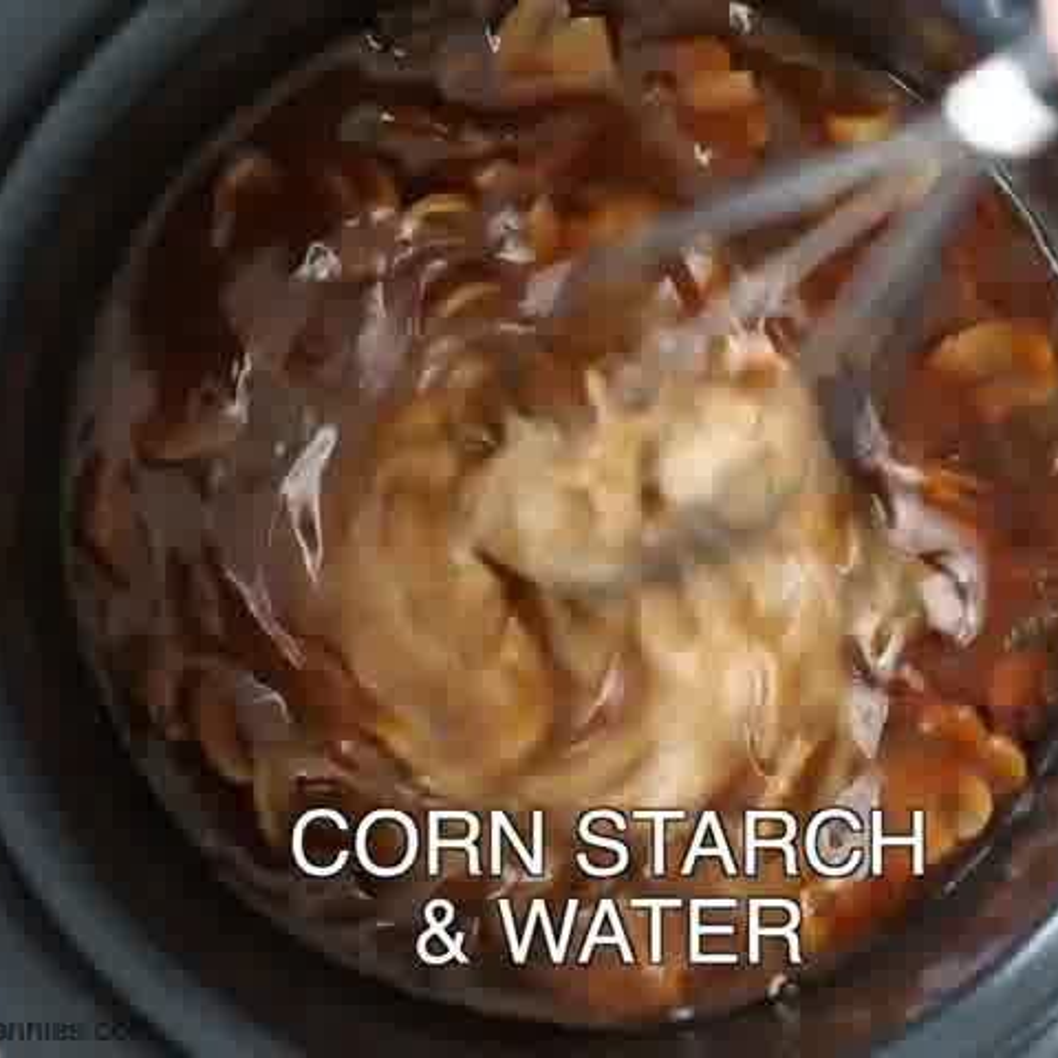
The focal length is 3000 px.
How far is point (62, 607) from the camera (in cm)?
65.9
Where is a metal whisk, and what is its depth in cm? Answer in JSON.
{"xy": [873, 195], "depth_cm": 66.2}
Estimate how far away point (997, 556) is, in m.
0.68
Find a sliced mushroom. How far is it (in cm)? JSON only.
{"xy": [1001, 366], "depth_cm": 67.4}
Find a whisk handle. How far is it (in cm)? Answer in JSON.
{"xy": [1012, 100], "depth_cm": 55.7}
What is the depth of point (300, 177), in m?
0.67
